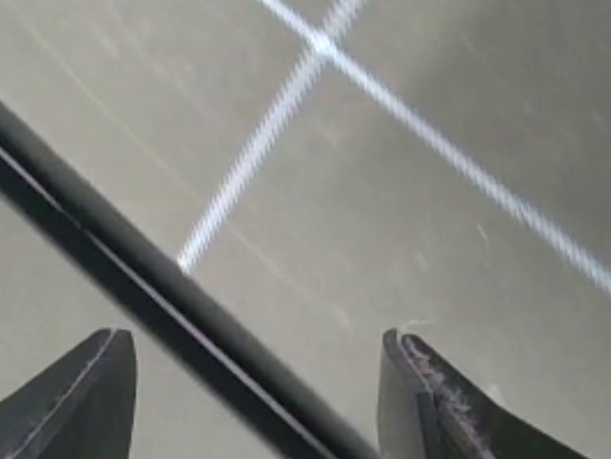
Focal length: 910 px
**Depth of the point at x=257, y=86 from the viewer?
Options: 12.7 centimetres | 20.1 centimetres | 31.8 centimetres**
20.1 centimetres

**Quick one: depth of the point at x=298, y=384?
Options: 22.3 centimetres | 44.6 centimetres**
22.3 centimetres

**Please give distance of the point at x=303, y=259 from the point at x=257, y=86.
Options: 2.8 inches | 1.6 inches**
1.6 inches

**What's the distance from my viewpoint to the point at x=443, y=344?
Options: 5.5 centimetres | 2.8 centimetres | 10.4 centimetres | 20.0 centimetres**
20.0 centimetres

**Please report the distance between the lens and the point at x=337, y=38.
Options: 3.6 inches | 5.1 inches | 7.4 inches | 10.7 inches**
7.4 inches

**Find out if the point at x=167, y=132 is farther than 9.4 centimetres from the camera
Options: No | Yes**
Yes

